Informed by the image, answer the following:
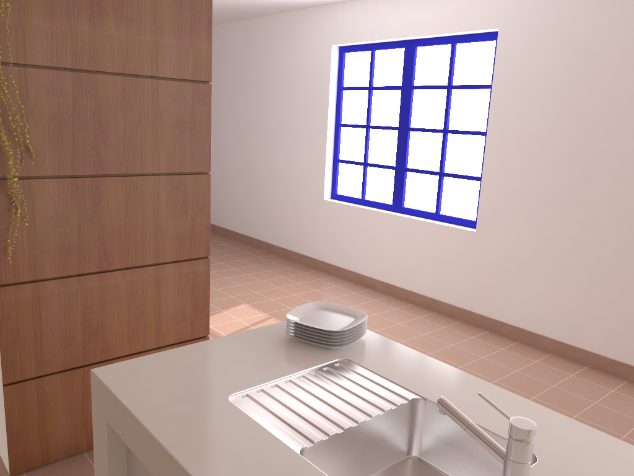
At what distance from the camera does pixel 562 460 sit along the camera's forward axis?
3.74ft

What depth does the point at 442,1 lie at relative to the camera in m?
4.11

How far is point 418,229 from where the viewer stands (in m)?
4.50

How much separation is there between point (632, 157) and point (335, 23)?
2.85 meters

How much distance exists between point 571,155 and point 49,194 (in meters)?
3.01

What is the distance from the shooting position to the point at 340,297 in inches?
184

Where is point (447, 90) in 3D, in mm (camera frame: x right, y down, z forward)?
(1017, -1142, 4265)

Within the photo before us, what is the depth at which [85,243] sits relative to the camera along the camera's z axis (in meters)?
2.22

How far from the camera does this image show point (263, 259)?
5.79m

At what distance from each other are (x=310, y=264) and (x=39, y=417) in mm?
3546

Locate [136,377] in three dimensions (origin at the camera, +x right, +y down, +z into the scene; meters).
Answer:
(-0.46, 0.36, 1.40)

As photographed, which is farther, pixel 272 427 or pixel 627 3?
pixel 627 3

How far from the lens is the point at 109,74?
2.17 m

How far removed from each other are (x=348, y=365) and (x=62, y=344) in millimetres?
1329

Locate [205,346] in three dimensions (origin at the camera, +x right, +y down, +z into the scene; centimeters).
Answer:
(-33, 32, 161)

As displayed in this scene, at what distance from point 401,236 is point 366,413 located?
11.3 feet

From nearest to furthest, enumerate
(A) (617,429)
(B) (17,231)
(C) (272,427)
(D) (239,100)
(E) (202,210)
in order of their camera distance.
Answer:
(C) (272,427) → (B) (17,231) → (E) (202,210) → (A) (617,429) → (D) (239,100)

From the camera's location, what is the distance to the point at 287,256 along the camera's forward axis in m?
5.87

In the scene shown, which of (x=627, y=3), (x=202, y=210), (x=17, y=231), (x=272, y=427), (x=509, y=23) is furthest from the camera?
(x=509, y=23)

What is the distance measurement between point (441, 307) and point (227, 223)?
10.6 feet

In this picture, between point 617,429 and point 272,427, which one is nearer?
point 272,427

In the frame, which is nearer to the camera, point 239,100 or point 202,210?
point 202,210

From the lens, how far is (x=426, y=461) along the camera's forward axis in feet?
4.55
